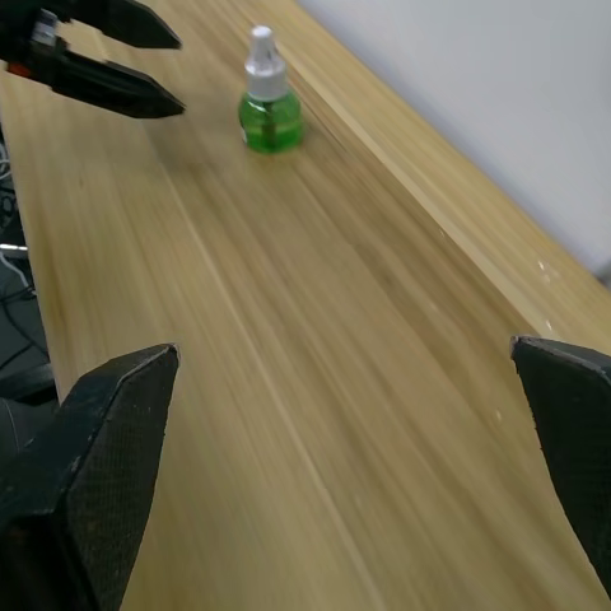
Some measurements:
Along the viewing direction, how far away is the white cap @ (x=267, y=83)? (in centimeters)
32.2 centimeters

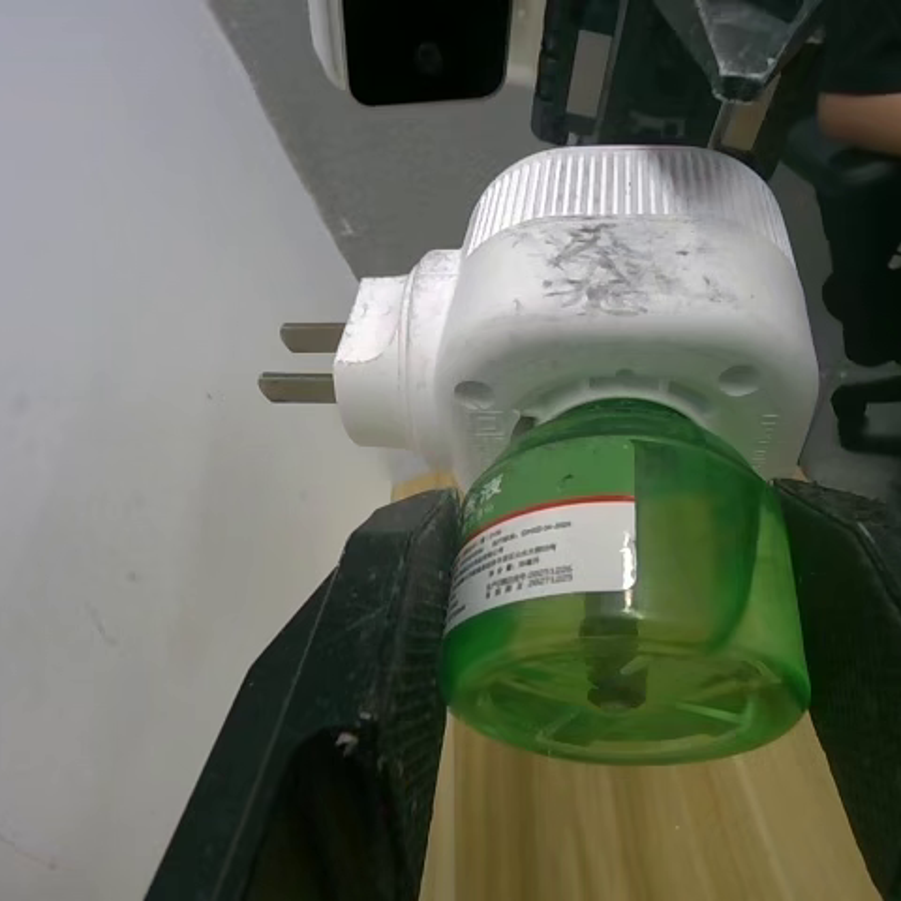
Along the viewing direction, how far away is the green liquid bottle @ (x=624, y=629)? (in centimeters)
6.7 centimeters

